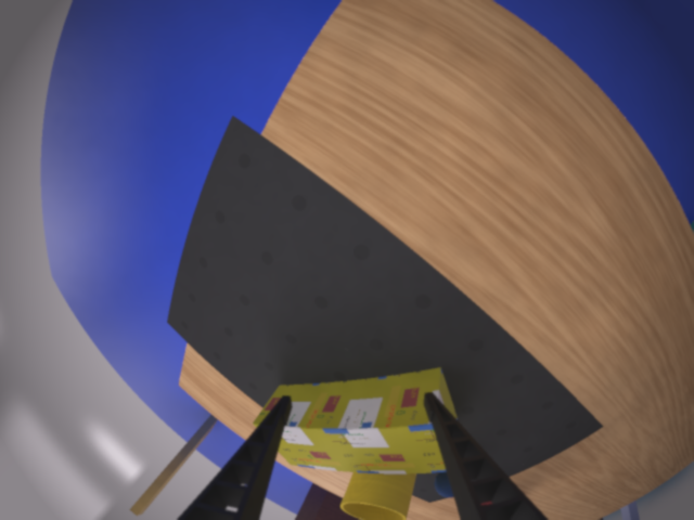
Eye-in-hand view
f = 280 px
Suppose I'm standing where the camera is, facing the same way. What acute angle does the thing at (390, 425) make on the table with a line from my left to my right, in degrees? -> ~25°
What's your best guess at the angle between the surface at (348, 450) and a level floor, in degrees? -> ~0°
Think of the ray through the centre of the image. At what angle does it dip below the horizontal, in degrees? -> ~62°
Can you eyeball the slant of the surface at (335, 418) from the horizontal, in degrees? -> ~90°
